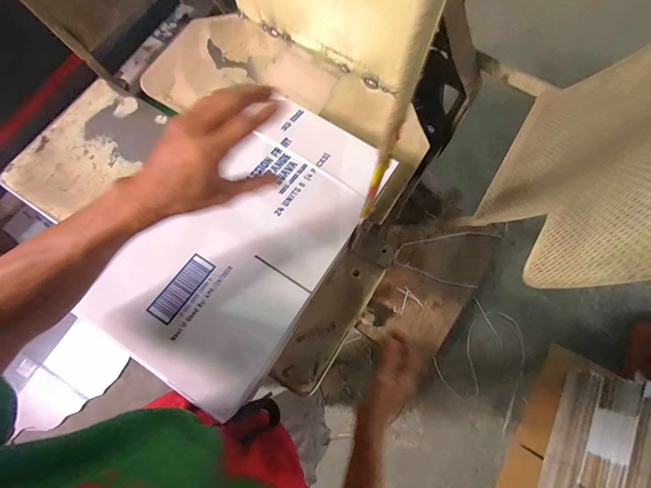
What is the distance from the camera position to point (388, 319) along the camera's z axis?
4.187 feet

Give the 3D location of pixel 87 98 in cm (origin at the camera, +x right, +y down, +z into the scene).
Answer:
(-62.7, -38.3, 79.4)

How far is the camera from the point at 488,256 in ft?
4.552

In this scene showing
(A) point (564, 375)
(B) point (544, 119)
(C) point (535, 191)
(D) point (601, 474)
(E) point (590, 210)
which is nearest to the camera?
(E) point (590, 210)

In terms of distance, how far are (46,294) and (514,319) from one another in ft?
5.412

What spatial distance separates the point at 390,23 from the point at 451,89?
30.9 cm

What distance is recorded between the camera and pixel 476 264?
140.0 cm

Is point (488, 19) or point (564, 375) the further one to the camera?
point (488, 19)

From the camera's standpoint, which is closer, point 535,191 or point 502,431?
point 535,191

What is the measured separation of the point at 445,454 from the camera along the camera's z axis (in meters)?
1.279

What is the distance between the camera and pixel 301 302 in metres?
0.478

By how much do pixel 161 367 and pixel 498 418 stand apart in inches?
55.89

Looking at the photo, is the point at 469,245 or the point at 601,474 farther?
the point at 469,245

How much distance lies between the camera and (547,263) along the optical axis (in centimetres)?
45.1

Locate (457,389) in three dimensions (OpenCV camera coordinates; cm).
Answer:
(57.7, 63.8, 131.7)

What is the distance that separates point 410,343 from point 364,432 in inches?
34.84

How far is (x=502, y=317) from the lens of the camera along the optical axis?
1.450 metres

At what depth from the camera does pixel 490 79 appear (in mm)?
1722

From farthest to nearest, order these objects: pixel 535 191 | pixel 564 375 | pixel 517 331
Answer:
pixel 517 331 > pixel 564 375 > pixel 535 191

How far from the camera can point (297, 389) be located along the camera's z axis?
59.7 centimetres

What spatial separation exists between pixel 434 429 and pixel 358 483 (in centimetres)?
108.6

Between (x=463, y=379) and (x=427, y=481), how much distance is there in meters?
0.441

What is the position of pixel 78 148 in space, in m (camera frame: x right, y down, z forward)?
(-0.615, -0.237, 0.749)
